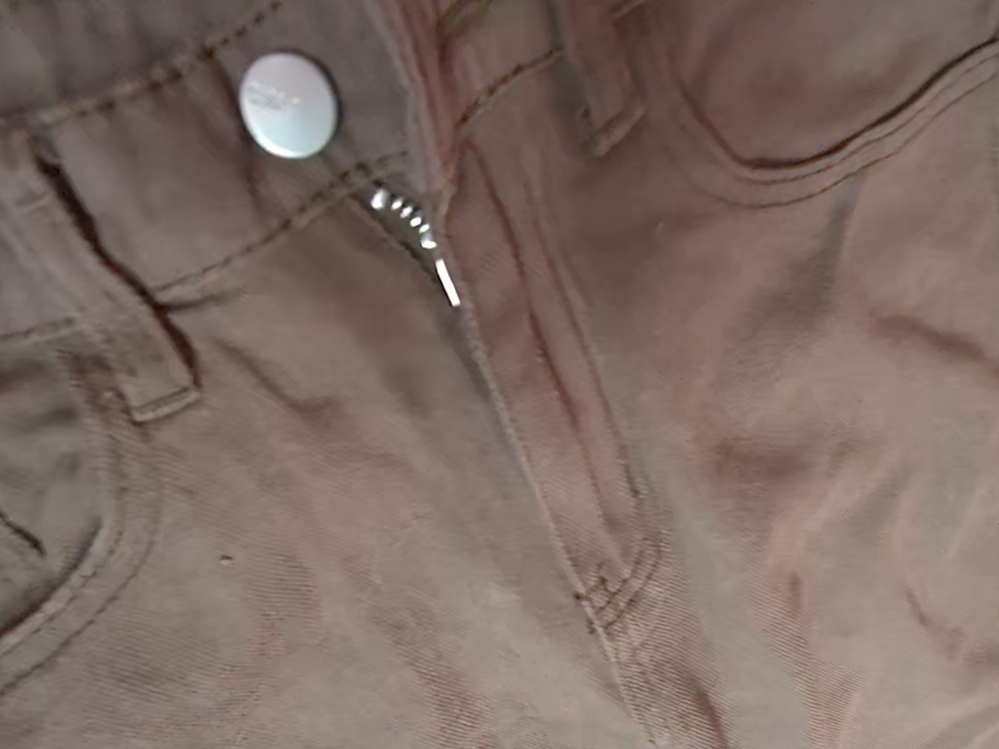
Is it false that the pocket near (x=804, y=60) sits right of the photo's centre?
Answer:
No.
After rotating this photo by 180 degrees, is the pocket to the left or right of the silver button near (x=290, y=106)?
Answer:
Left.
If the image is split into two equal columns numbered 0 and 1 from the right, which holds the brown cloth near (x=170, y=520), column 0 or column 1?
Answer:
Column 1.
